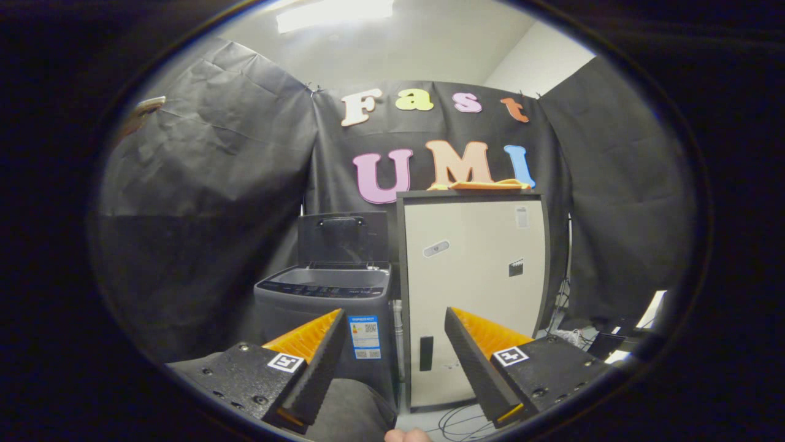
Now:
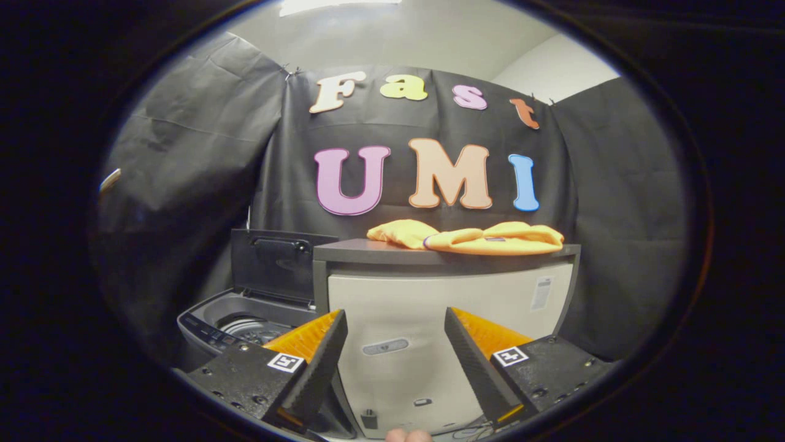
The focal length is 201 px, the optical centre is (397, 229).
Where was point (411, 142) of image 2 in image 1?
[427, 144]
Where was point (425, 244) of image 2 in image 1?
[451, 187]
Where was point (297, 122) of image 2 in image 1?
[331, 134]
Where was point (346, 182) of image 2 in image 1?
[381, 178]
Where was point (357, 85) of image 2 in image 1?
[376, 100]
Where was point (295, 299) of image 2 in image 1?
[355, 263]
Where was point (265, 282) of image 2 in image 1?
[330, 252]
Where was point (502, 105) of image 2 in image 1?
[495, 105]
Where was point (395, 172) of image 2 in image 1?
[418, 167]
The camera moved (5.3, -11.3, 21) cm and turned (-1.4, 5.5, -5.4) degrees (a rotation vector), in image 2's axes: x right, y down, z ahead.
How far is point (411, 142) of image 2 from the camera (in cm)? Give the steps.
In image 1: (427, 144)
Lens distortion: too large to triangulate
Depth by eye ≈ 70.1 cm
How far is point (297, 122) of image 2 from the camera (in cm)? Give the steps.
In image 1: (331, 134)
Lens distortion: too large to triangulate
Depth by eye ≈ 68.4 cm
